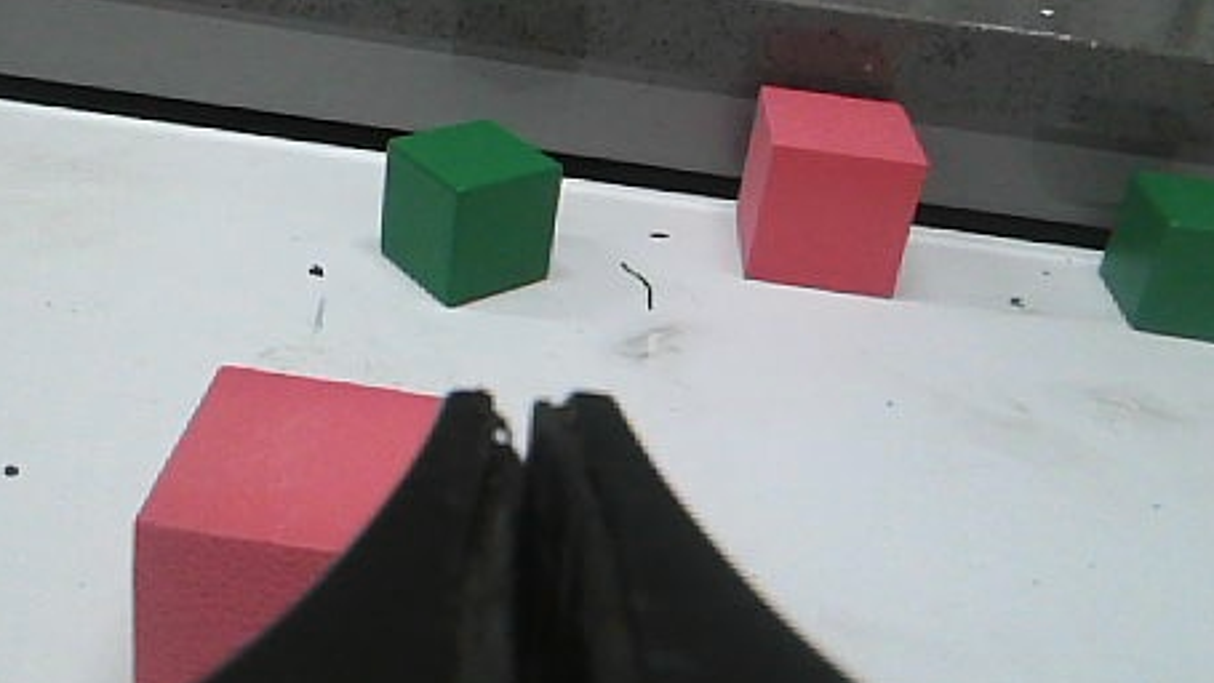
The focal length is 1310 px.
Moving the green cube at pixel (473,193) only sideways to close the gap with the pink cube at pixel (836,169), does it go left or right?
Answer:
right
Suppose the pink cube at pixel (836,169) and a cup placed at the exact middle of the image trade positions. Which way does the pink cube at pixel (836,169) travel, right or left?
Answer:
left
